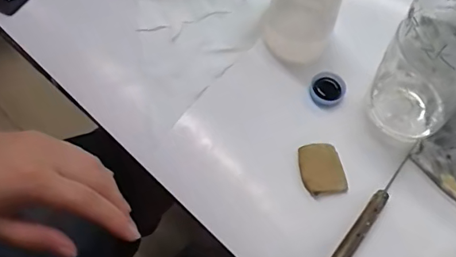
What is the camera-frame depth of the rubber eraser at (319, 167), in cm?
36.7
